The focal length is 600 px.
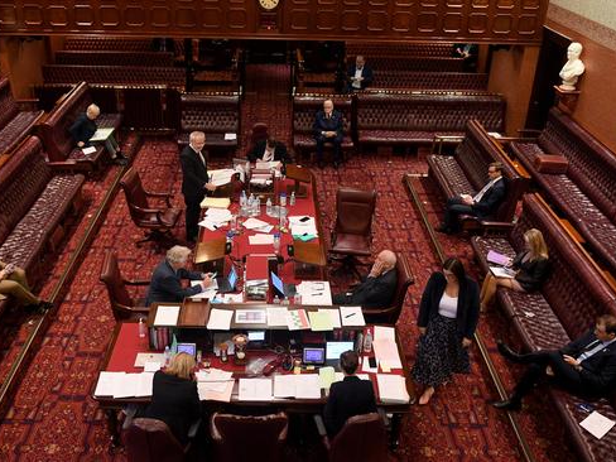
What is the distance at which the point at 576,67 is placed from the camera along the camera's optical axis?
423 inches

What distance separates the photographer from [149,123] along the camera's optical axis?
12862 mm

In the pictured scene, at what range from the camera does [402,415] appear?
18.1 ft

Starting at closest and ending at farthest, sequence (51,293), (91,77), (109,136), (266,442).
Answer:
1. (266,442)
2. (51,293)
3. (109,136)
4. (91,77)

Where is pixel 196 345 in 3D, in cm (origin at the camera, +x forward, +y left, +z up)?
(546, 102, -104)

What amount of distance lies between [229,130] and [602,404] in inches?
338

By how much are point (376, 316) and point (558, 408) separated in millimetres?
1942

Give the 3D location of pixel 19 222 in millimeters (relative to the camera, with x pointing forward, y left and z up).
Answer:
(8345, 4060, 116)

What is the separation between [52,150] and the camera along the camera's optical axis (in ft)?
33.5

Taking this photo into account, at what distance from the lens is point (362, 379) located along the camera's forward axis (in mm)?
5045

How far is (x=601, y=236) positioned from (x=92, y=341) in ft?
22.8

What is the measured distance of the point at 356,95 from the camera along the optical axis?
40.6 ft

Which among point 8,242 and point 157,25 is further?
point 157,25

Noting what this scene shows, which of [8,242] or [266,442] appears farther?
[8,242]

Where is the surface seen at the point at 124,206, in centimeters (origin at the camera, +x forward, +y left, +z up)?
(1003, 310, 41)

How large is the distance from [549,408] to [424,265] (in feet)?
9.53

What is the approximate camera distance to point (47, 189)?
364 inches

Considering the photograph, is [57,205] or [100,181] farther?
[100,181]

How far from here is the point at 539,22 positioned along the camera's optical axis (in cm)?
1237

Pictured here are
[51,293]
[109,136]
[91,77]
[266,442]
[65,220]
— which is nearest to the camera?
[266,442]

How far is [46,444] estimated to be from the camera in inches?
220

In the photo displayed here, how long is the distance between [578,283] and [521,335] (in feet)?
2.77

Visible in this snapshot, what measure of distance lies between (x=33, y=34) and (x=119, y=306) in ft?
27.6
